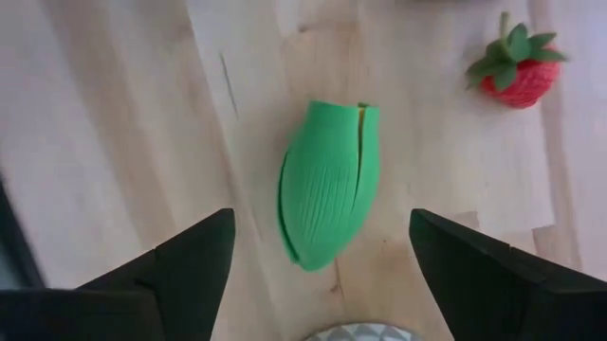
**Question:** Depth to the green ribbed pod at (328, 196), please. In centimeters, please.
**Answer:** 13.9 centimeters.

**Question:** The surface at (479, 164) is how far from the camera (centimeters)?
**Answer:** 17.7 centimeters.

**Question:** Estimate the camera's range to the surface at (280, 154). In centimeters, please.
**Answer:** 18.0 centimeters.

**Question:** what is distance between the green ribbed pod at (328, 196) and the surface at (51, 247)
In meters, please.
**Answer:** 0.185 meters.

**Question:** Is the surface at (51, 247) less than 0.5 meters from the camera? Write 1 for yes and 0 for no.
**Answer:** 1

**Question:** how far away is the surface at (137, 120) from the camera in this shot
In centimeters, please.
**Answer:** 18.0 centimeters.

